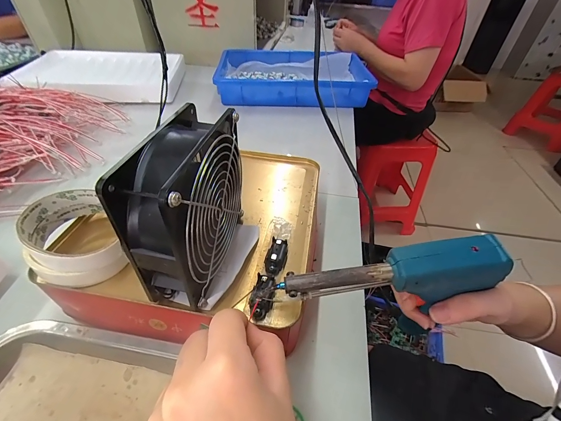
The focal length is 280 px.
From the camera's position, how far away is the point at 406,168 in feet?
4.929

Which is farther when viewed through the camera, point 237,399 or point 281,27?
point 281,27

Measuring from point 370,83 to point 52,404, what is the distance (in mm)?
705

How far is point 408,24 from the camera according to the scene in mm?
875

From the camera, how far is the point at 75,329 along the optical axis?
247mm

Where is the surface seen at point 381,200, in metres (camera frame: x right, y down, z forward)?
(0.588, -0.059, 1.608)

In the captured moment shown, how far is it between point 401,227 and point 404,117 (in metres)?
0.580

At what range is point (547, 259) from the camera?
142.7cm

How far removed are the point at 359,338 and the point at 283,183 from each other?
0.622 ft

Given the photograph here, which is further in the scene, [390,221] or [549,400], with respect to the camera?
[390,221]

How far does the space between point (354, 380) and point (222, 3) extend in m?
0.850

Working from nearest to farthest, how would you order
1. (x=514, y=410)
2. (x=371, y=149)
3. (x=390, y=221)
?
(x=514, y=410), (x=371, y=149), (x=390, y=221)

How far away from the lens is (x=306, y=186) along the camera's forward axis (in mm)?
343

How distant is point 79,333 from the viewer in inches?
9.63

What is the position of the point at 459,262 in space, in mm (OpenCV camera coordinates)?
(125, 36, 195)

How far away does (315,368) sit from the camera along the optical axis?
0.253 m

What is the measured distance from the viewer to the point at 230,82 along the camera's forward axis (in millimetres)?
598

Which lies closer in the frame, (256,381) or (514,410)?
(256,381)

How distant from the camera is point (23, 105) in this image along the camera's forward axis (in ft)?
1.507

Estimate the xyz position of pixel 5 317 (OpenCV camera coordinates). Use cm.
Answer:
(-28.1, 10.9, 28.4)

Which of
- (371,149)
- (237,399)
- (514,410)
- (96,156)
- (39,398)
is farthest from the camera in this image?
(371,149)

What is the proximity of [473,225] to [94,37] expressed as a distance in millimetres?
2589

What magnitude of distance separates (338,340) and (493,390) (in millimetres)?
316
